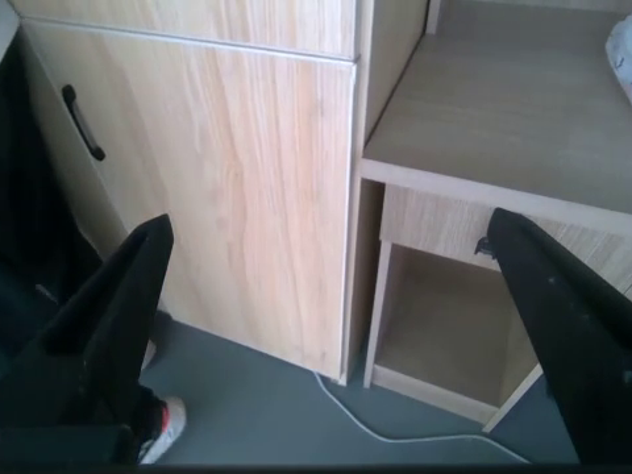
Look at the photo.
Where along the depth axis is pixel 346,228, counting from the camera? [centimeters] About 57.3 centimeters.
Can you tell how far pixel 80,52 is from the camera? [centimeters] About 49.4 centimeters.
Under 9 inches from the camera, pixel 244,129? Nope.
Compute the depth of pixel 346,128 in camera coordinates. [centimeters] About 45.9 centimeters.
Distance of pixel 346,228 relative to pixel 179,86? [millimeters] About 269 millimeters.
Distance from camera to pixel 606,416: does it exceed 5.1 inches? Nope.
